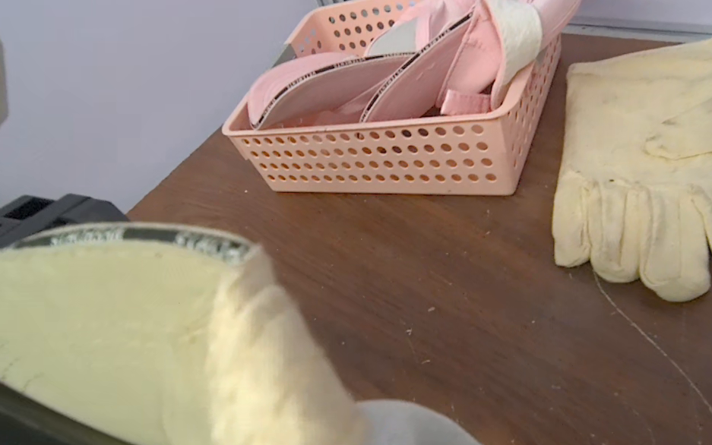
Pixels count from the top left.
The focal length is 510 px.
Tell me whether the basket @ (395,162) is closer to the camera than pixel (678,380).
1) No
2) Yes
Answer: 1
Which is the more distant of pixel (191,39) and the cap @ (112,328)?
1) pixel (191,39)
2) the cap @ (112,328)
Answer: 1
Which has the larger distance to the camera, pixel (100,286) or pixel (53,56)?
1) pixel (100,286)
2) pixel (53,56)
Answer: 2
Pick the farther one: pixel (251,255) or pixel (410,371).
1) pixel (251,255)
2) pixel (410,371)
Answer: 2
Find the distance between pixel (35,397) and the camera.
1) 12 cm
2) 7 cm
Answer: 1
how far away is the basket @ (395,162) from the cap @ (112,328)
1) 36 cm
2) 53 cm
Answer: 1
